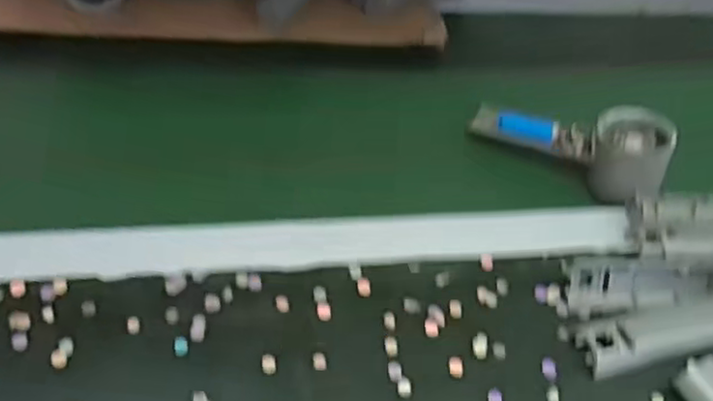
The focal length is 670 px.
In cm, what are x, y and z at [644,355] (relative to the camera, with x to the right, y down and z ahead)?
(17.8, 9.6, 42.0)

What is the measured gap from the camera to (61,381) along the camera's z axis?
1.239ft

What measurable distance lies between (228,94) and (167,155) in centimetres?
10.4

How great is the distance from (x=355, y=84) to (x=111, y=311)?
0.516 metres

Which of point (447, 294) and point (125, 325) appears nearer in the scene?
point (125, 325)

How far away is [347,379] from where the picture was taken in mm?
397

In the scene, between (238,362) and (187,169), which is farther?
(187,169)

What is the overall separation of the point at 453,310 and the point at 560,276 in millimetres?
85

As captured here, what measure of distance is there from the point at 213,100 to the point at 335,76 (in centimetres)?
15.8

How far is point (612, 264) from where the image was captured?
460 mm

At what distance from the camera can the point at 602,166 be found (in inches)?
21.06

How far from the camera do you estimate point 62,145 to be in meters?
0.699

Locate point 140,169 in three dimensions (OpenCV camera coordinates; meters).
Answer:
(-0.243, -0.034, 0.756)

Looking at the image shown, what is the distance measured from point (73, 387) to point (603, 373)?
0.310 m

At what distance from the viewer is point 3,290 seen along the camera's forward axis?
16.19 inches

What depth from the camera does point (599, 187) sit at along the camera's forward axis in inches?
21.19

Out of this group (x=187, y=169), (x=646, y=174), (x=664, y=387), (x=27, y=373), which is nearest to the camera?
(x=27, y=373)

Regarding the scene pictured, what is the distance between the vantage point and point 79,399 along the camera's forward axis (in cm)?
36.9

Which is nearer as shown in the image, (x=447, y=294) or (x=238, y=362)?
(x=238, y=362)

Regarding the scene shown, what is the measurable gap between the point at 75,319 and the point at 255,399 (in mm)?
122

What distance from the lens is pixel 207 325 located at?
16.20 inches

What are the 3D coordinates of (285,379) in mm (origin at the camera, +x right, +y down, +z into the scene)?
(-41, 104, 393)

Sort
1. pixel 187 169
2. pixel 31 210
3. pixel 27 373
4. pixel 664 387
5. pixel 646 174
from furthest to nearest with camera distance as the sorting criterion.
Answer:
pixel 187 169 > pixel 31 210 > pixel 646 174 > pixel 664 387 > pixel 27 373
